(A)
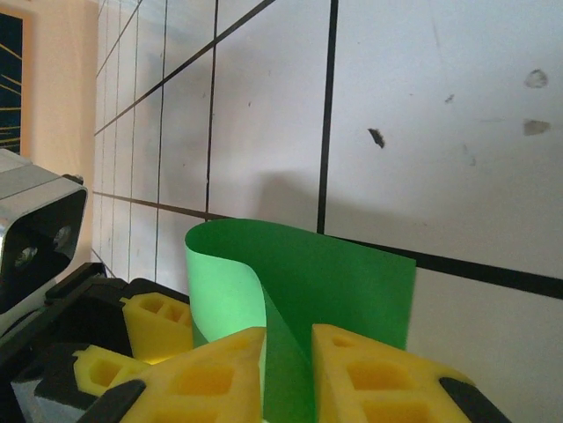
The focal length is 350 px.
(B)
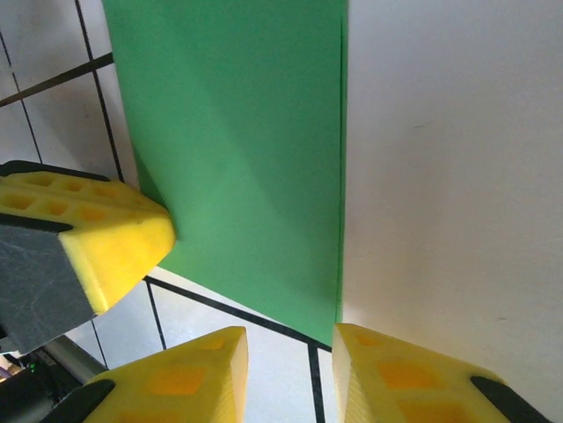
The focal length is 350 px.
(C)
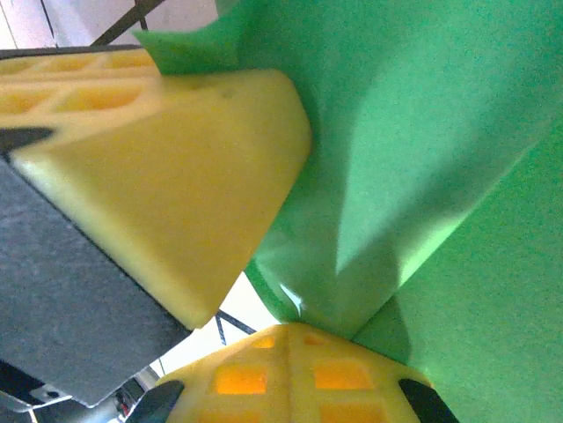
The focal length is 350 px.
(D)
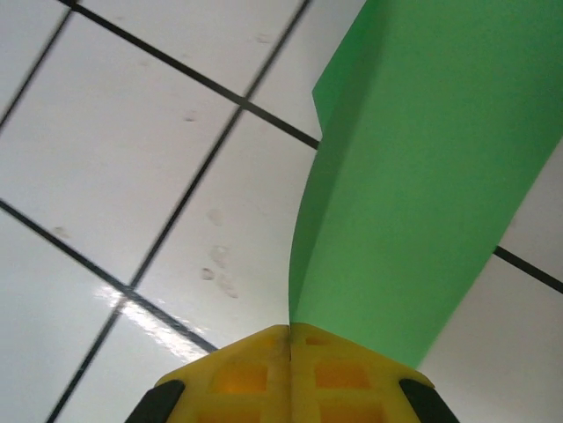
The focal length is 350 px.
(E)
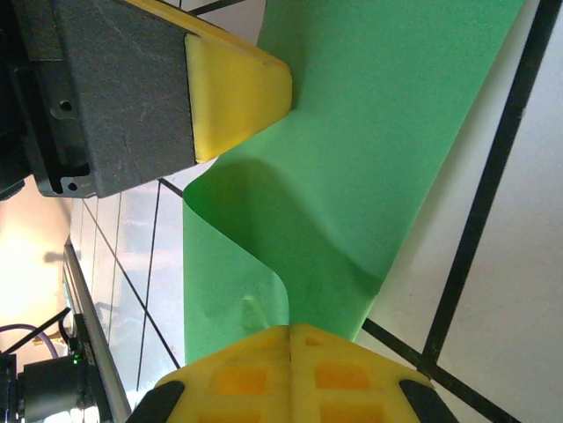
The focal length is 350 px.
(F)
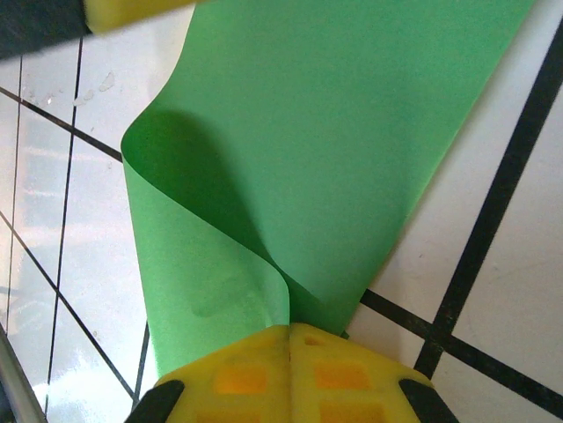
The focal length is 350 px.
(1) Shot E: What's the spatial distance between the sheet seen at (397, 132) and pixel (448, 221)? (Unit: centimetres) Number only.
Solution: 2.6
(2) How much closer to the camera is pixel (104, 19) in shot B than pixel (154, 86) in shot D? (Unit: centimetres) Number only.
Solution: 3.0
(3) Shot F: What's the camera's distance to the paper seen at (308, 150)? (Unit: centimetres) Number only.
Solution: 8.8
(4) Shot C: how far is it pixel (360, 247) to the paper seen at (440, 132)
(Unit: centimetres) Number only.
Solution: 2.5
